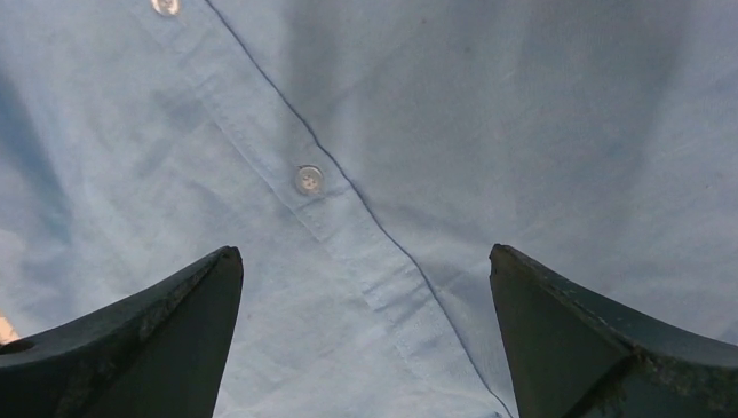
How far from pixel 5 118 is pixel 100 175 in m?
0.050

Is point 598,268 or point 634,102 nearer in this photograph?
point 634,102

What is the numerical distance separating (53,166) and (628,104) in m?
0.248

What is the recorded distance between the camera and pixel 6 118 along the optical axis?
0.226 m

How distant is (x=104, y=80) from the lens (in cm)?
21.0

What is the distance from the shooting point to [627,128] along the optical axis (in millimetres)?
169

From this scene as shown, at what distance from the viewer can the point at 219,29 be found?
0.622 ft

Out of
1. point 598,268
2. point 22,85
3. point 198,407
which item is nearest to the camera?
point 198,407

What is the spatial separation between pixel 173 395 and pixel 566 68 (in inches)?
5.99

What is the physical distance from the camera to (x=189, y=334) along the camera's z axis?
10.7cm

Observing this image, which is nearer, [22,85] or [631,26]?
[631,26]

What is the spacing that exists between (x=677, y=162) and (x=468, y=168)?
2.80 inches

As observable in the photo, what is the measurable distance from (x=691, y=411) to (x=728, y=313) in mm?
157

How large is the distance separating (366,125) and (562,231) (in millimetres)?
84

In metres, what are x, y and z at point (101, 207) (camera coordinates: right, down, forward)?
(-0.130, -0.001, 0.238)

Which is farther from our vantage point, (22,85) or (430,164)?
(22,85)

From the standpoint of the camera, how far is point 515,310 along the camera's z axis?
12.7 centimetres

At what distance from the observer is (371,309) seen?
0.217 metres

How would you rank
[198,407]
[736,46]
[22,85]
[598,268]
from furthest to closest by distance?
[22,85]
[598,268]
[736,46]
[198,407]

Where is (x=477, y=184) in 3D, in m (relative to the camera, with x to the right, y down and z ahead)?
(0.041, -0.009, 0.188)

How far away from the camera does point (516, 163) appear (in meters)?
0.182

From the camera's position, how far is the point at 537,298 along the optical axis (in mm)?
109

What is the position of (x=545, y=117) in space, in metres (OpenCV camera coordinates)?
(0.062, -0.032, 0.174)
